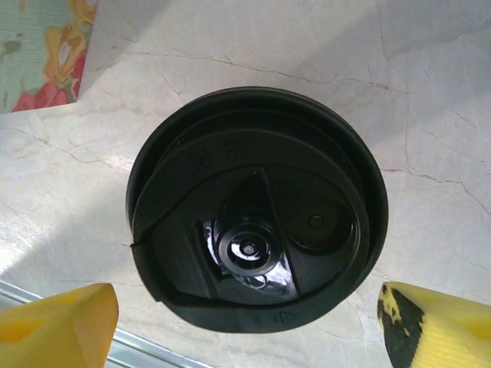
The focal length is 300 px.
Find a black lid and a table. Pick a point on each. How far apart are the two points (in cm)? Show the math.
Black lid: pixel (192, 175), depth: about 9.3 cm
Table: pixel (430, 92), depth: about 18.1 cm
Offset in the image plane: about 14.0 cm
Depth offset = 18.1 - 9.3 = 8.8 cm
Straight-line distance = sqrt(offset in the image plane^2 + depth offset^2) = sqrt(14.0^2 + 8.8^2) = 16.5 cm
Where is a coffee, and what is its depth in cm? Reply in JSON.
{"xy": [257, 215], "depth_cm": 9.5}
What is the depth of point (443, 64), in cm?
17.5
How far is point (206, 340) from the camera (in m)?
0.270
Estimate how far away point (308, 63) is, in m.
0.183
